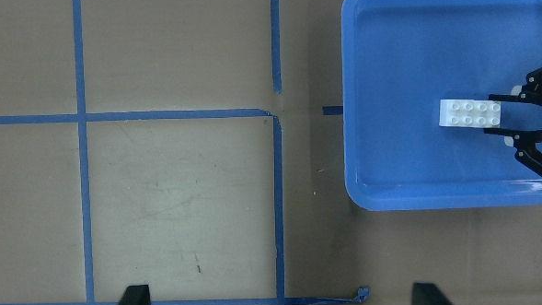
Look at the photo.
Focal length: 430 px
How far away from the fingertips is the blue tray at pixel column 358, row 97 (inches)? No need to be exact.
The blue tray at pixel column 358, row 97 is 16 inches away.
What's the depth to the white blocks at pixel column 470, row 112 (inches)? No need to be exact.
Approximately 20 inches.
Could you tell me how far to the left or right the white blocks at pixel column 470, row 112 is from the fingers (inches)? No need to be exact.
Maybe 10 inches to the right.
How far is the white blocks at pixel column 470, row 112 from the tool's pointing line, up or down, in the wrist camera image (inches)? No need to be exact.
Nudge it 2 inches up.
